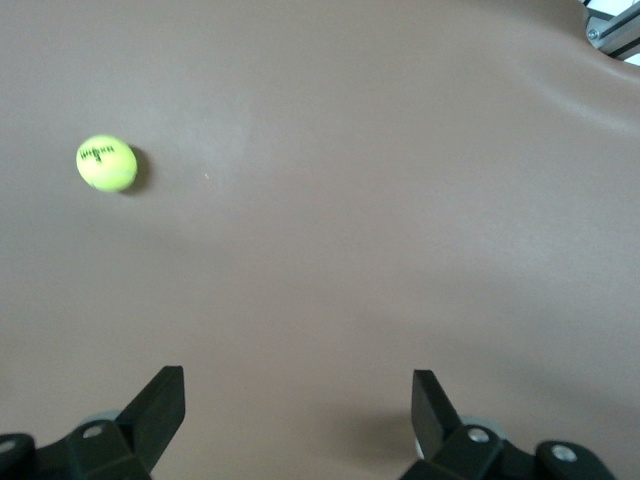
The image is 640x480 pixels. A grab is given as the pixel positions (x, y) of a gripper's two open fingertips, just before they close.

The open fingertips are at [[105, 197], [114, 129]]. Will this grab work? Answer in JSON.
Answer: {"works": true}

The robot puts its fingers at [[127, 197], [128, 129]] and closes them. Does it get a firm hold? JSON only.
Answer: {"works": false, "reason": "slips"}

